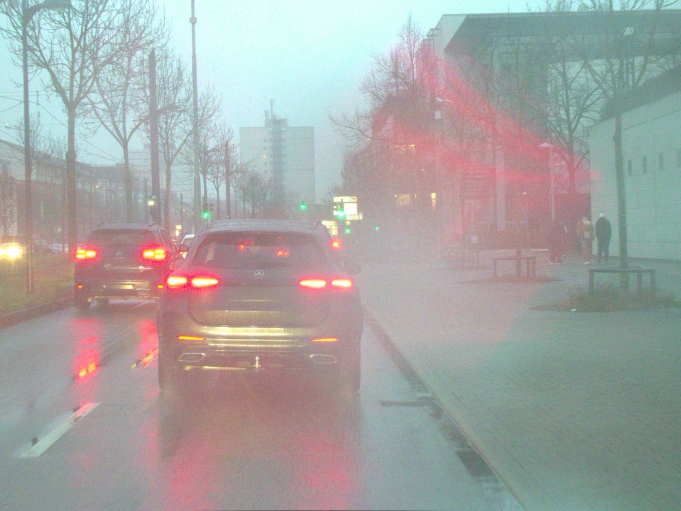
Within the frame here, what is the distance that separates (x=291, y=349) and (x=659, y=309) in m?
12.6

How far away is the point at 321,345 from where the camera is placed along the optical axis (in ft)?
40.4

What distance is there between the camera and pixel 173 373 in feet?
40.5

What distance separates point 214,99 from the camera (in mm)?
12243

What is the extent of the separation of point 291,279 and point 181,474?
1883 millimetres

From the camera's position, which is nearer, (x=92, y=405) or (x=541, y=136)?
(x=92, y=405)

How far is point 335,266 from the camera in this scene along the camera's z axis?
40.6 ft

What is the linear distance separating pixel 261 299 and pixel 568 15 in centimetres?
1490

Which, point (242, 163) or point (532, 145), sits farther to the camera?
point (532, 145)

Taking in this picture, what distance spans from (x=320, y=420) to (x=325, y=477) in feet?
1.57

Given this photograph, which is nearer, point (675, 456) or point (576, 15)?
point (675, 456)

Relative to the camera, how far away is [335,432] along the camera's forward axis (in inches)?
485

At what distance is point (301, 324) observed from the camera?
12418 mm

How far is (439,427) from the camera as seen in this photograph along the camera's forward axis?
1171cm

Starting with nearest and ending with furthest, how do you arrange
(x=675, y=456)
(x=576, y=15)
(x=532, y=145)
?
(x=675, y=456) → (x=576, y=15) → (x=532, y=145)

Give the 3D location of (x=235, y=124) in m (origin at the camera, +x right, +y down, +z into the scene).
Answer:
(-0.89, -1.09, 12.29)

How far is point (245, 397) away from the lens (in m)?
12.3

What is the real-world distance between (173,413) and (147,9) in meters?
26.4

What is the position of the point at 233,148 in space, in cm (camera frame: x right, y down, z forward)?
(-91, -90, 1235)

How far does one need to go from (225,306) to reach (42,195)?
18517mm

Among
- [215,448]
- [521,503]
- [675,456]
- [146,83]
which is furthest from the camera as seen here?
[146,83]

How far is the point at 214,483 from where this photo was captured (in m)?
12.2

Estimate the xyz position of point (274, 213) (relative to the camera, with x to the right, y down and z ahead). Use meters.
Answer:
(-0.56, -0.35, 12.42)
